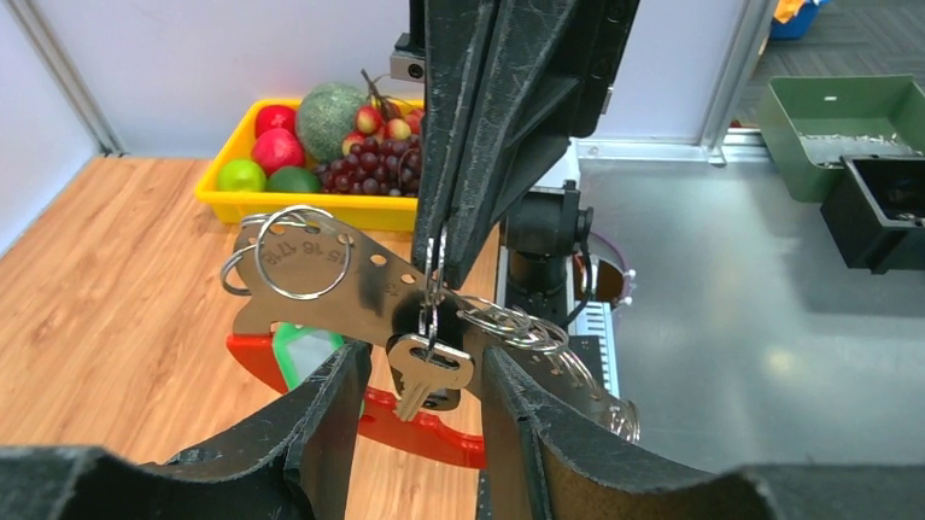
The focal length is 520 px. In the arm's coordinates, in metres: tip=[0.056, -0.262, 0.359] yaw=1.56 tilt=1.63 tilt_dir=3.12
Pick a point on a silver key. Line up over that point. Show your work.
Silver key: at (441, 370)
Where the gripper would land: (419, 355)
Offset right in the image: about 0.006 m
Offset up in the image: about -0.007 m
Image right, in the arm's axes = (cos(yaw), sin(yaw)) = (cos(1.56), sin(1.56)) = (0.011, 1.000)
Image up, in the arm's axes = (-sin(yaw), cos(yaw)) = (-1.000, 0.011)
Move = offset right * image right + offset up * image up = 0.006 * (0.011, 1.000) + (-0.007) * (-1.000, 0.011) = (0.007, 0.006) m
New position = tip + move = (0.056, -0.262) + (0.007, 0.006) = (0.063, -0.256) m
Distance to move = sqrt(0.007^2 + 0.006^2) = 0.009 m
Lined up to begin with (within 0.02 m)? 0.009 < 0.02, so yes
